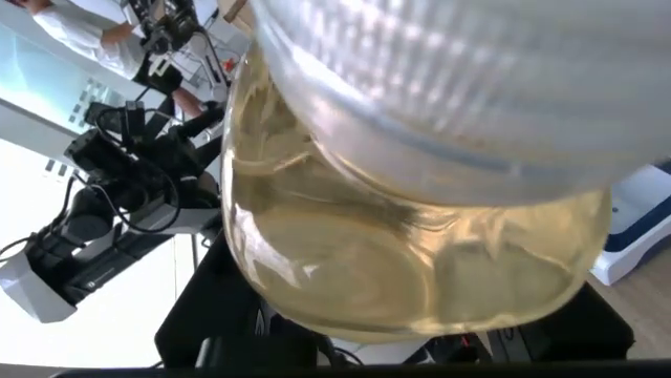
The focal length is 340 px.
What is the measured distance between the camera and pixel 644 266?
31.9 cm

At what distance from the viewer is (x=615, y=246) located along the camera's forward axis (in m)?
0.288

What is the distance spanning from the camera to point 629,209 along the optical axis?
29.4 cm
